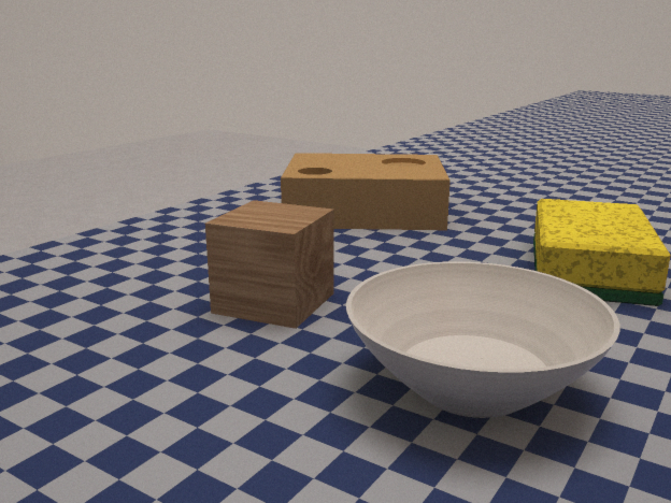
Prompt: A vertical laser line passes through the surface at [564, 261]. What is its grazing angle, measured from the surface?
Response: 0°

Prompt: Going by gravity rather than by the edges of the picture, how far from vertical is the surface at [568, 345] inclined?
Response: 41°

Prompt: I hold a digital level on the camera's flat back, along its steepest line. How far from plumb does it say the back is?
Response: 19°

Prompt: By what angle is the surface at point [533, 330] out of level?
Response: 47°

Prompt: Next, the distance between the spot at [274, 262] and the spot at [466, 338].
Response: 8.2 cm

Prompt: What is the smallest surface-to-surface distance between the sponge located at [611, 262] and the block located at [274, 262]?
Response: 9.5 cm

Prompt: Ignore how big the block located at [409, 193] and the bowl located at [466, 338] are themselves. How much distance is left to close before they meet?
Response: 14.3 cm

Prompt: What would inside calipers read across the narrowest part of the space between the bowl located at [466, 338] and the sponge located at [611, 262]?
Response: 5.1 cm

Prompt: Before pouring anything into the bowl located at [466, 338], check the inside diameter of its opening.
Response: 8.5 cm

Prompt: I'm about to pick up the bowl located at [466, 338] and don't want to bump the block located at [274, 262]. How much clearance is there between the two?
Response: 3.6 cm

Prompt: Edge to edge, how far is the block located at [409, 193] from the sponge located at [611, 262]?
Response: 5.2 cm

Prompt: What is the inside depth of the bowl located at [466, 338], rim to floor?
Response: 2.3 cm

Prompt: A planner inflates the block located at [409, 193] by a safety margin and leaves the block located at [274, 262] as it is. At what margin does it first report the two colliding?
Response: 9.0 cm

